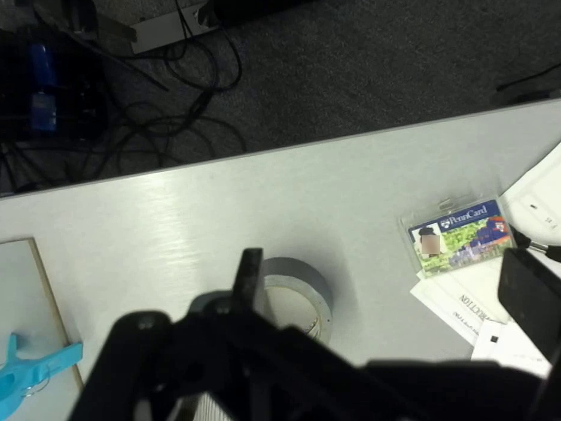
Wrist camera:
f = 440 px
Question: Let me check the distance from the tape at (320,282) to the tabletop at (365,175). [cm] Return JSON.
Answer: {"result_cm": 11.4}

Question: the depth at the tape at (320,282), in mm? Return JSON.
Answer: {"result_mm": 430}

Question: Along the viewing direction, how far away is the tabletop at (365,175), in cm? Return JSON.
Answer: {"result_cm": 42.2}

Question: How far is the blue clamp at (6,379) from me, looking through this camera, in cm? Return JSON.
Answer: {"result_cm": 41.3}

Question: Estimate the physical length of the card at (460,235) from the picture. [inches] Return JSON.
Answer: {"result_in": 3.4}

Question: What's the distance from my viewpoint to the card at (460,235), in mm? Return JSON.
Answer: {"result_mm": 415}

